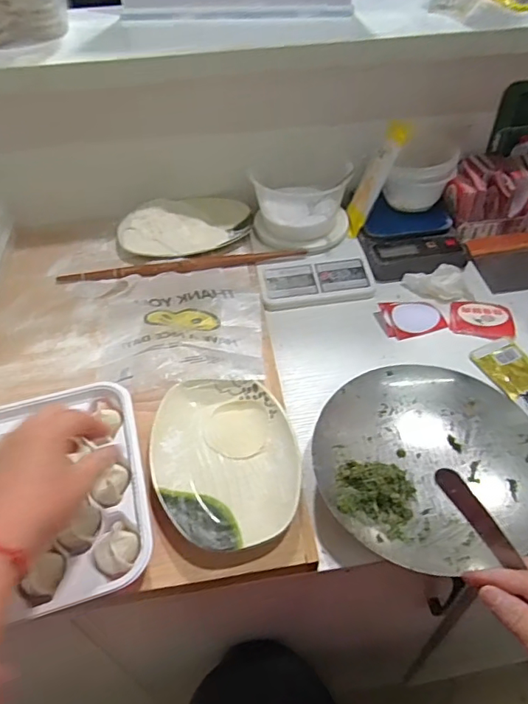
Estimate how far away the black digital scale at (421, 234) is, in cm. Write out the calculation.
Edges: (362, 247), (464, 247)
Actual span: about 15.4 cm
Span in the image = 464 - 362 = 102 px
Focal length: about 510 px
Depth = focal length * actual span / span in the image = 510 * 15.4 / 102 = 77.0 cm
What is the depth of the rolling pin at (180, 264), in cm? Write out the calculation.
Edges: (56, 279), (306, 252)
Actual span: about 35.5 cm
Span in the image = sqrt((306 - 56)^2 + (279 - 252)^2) = 251 px
Depth = focal length * actual span / span in the image = 510 * 35.5 / 251 = 72.1 cm
